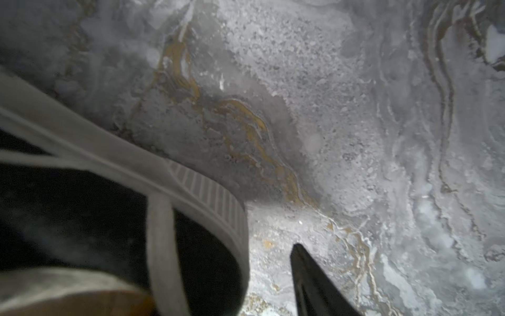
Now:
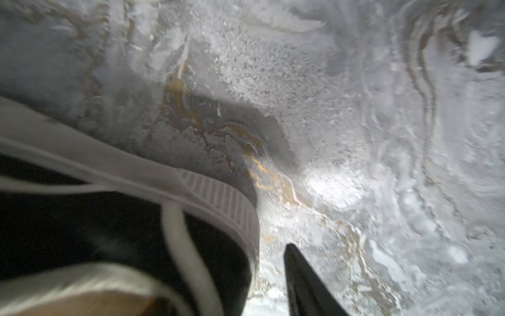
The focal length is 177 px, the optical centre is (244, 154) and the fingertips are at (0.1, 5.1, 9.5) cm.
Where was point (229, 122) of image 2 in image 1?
[232, 98]
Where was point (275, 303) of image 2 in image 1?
out of view
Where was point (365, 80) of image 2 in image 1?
[382, 66]
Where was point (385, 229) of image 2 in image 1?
[398, 241]
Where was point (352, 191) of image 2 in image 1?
[363, 192]
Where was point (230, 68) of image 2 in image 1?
[237, 37]
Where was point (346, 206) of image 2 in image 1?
[356, 210]
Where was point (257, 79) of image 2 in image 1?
[266, 52]
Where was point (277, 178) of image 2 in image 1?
[281, 170]
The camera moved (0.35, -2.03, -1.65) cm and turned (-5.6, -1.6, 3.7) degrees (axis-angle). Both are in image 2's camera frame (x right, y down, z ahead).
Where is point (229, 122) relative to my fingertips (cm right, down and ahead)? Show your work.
Same point in image 1: (232, 98)
Lens distortion: small
Without the rotation = (232, 98) rotated by (5.6, 1.6, -3.7) degrees = (232, 79)
Parallax in y = 79 - 122 = -43 px
Pixels from centre = 79 - 154 = -75 px
Depth = (focal length × move down - pixels from centre × move ahead) / parallax = (177 × (-2.03) - (-75) × (-1.65)) / (-43) = (-359.31 - 123.75) / (-43) = -483.06 / (-43) = 11.2 cm
Right of the camera = (x - centre x) × depth / focal length = (229 - 244) × 11.2 / 177 = -0.9 cm
Down from the camera = (y - centre y) × depth / focal length = (122 - 154) × 11.2 / 177 = -2.0 cm
From the fingertips = (right, down, depth) - fingertips = (-0.9, -2.0, 11.2) - (0.1, 5.1, 9.5) = (-1.0, -7.1, 1.7) cm
Is that point where the fingertips would close? no
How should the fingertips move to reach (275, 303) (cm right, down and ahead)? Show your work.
Same point in image 1: out of view, so can't triangulate
Depth by eye ≈ 17.5 cm
Right of the camera ≈ 3.1 cm
Down from the camera ≈ 13.8 cm
From the fingertips = (right, down, depth) - fingertips = (3.1, 13.8, 17.5) - (0.1, 5.1, 9.5) = (3.0, 8.7, 8.0) cm
Is that point where the fingertips would close? no
